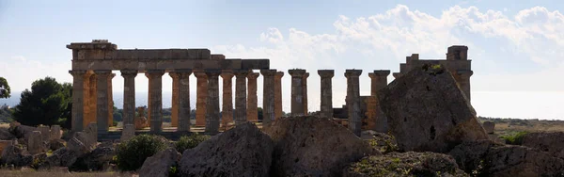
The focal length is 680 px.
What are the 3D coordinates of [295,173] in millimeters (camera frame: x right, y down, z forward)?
(241, 1502, 12062)

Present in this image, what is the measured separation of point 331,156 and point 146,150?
644 inches

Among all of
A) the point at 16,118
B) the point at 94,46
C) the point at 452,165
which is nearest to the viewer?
the point at 452,165

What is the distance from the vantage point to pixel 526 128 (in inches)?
3068

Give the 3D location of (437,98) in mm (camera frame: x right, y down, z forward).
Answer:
(2970, 188, 13047)

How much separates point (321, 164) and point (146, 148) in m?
16.5

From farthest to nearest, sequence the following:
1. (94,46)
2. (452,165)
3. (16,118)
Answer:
(16,118)
(94,46)
(452,165)

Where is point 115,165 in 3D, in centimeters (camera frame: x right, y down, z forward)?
(-690, 317, 2825)

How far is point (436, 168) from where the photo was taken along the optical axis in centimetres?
1091

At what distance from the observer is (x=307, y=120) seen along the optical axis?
12.8 m

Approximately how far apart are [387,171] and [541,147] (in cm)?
436

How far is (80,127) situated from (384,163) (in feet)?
118

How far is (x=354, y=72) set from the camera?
4441cm

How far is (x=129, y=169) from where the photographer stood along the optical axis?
26328mm

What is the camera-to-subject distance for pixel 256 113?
49.2 m

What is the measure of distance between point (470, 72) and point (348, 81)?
25.3 feet

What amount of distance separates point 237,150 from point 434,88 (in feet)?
13.2

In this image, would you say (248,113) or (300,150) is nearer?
(300,150)

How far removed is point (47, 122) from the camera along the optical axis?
184ft

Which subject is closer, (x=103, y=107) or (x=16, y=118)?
(x=103, y=107)

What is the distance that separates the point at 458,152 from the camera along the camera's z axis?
12.5 meters

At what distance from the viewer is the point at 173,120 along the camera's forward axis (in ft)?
165

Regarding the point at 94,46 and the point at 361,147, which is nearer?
the point at 361,147
